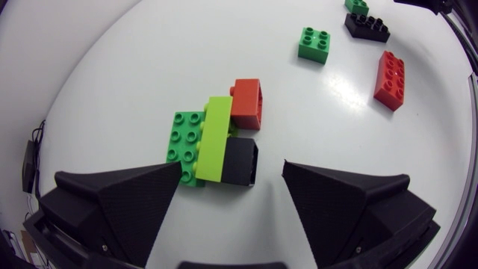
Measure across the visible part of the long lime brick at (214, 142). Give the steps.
True size ≈ 6.2 cm
Opposite edges: (208, 179), (223, 96)
Size in the image = sqrt((223 - 208)^2 + (179 - 96)^2) = 84 px
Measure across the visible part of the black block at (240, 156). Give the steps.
True size ≈ 3.0 cm
Opposite edges: (237, 184), (242, 138)
Size in the image = sqrt((242 - 237)^2 + (184 - 138)^2) = 46 px
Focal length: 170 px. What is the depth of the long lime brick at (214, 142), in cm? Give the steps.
Distance from the camera = focal length * true size / size in the image = 170 * 6.2 / 84 = 12.5 cm
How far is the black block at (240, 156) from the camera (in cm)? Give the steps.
Distance from the camera = focal length * true size / size in the image = 170 * 3.0 / 46 = 11.1 cm
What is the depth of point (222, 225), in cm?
12.3
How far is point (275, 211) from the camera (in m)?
0.118
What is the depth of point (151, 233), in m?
0.064
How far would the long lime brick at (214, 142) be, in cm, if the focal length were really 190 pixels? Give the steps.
Distance from the camera = focal length * true size / size in the image = 190 * 6.2 / 84 = 14.0 cm
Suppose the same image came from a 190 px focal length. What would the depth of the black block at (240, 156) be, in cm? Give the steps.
Distance from the camera = focal length * true size / size in the image = 190 * 3.0 / 46 = 12.4 cm
